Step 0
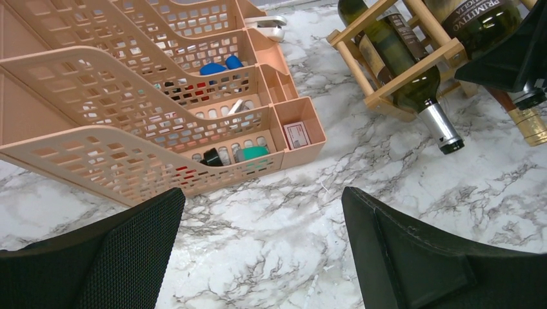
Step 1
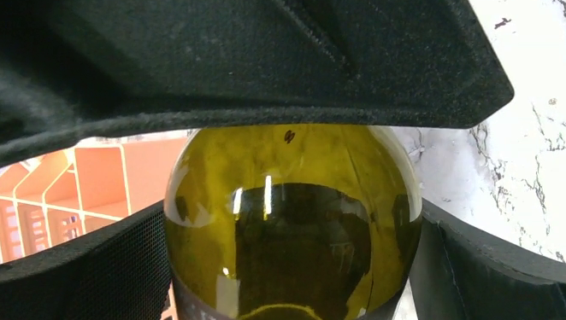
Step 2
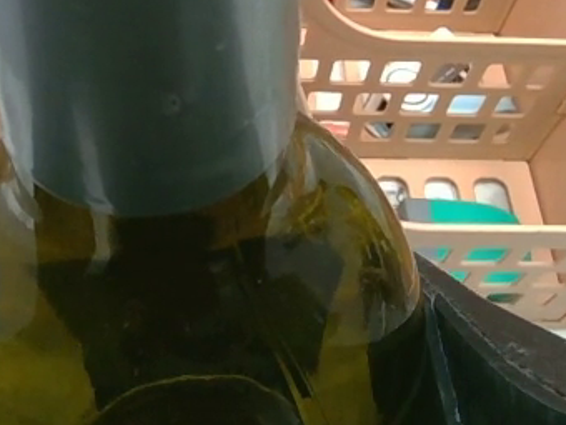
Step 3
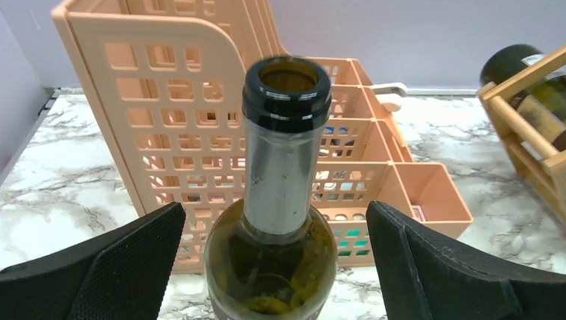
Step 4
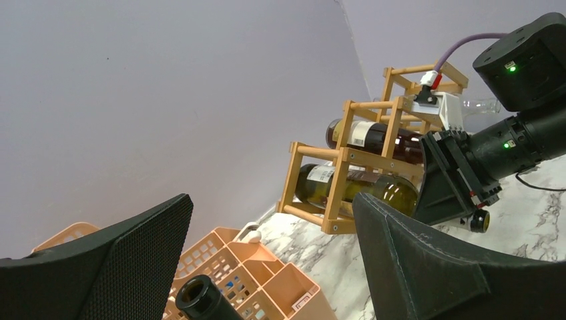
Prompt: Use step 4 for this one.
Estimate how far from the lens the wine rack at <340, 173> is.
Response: ~0.412 m

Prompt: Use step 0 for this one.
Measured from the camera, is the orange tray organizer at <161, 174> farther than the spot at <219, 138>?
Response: No

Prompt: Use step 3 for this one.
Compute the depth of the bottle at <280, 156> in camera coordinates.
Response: ~0.106 m

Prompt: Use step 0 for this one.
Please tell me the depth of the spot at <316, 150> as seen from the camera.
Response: ~0.453 m

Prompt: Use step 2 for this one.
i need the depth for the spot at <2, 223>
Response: ~0.076 m

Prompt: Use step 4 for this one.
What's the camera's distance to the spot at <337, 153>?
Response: ~0.424 m

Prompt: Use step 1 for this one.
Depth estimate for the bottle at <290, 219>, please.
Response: ~0.083 m

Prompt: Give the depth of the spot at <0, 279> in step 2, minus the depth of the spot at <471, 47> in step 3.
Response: -0.537 m

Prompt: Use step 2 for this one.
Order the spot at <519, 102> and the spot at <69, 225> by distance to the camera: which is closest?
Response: The spot at <69, 225>

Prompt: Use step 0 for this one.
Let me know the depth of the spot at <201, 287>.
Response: ~0.427 m

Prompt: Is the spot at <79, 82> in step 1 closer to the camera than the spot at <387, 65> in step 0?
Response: Yes

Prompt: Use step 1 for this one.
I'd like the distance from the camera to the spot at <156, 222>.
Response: ~0.121 m

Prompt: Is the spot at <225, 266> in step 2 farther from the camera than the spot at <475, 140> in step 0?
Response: No

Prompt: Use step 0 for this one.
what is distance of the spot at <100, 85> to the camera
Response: ~0.287 m

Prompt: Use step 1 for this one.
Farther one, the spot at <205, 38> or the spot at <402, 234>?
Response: The spot at <402, 234>

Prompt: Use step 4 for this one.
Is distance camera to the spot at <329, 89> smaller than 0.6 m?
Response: No

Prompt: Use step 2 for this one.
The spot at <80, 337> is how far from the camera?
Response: ~0.075 m

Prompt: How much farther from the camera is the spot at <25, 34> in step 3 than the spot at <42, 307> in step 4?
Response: 0.460 m

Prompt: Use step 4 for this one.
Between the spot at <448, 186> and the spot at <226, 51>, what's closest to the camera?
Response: The spot at <448, 186>

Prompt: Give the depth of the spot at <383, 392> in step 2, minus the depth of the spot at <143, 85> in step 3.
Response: -0.100 m

